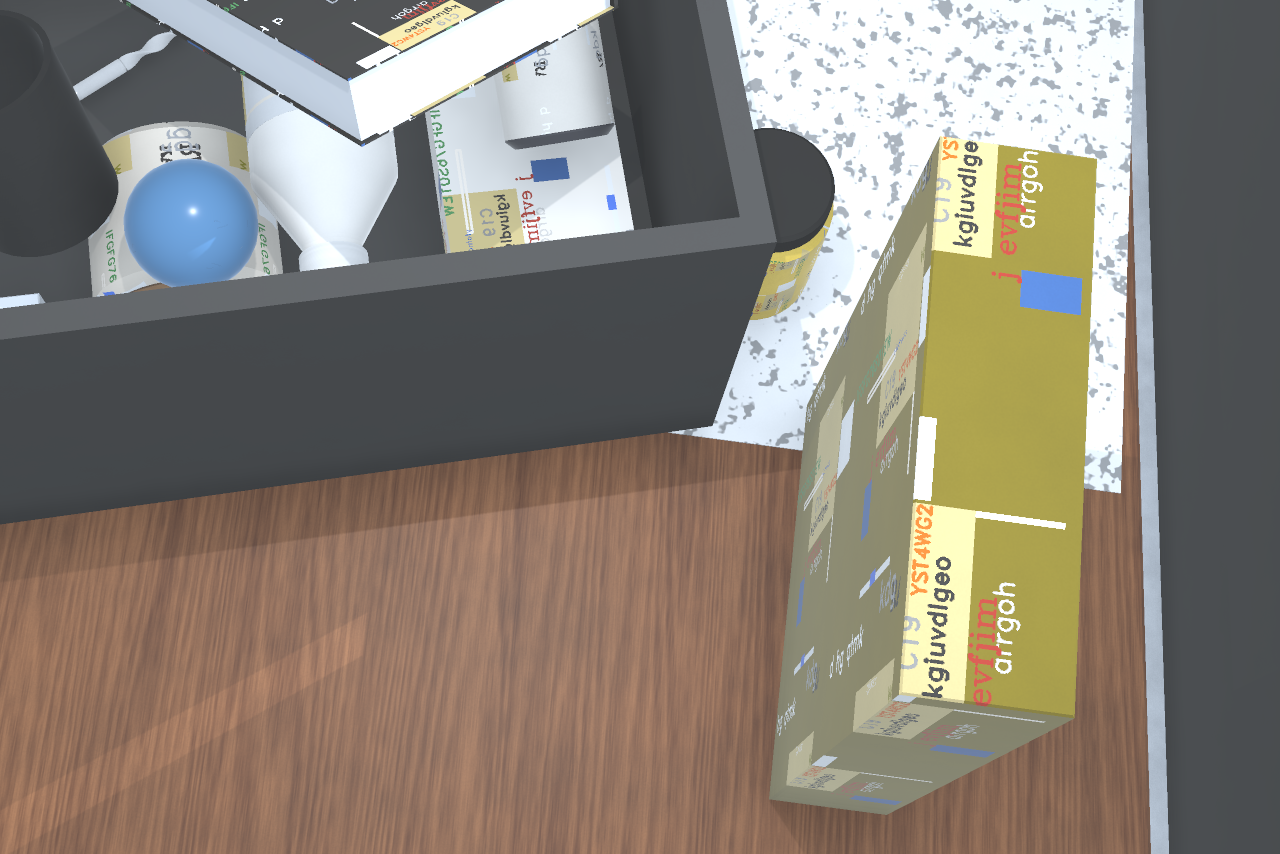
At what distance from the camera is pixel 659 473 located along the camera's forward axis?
85.8 centimetres

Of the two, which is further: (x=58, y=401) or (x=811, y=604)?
(x=811, y=604)

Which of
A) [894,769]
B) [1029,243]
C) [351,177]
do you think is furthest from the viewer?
[351,177]

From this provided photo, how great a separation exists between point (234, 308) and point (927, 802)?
0.402 metres

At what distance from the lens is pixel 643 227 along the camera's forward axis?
0.895 metres

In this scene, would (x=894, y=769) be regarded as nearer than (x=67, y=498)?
Yes

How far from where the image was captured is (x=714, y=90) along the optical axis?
26.67 inches

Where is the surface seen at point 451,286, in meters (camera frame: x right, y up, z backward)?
(-0.070, 0.052, -0.647)

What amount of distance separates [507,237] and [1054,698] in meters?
0.392

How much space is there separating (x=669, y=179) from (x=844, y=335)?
0.117 metres

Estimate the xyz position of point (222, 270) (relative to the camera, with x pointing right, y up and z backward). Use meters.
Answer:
(-0.179, 0.067, -0.743)

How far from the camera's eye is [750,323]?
2.906 feet

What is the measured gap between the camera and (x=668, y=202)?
0.830 meters

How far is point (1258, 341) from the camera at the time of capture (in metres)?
1.333

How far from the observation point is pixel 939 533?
557 millimetres

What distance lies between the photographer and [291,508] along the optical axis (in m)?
0.839

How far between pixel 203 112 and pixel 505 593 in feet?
0.979
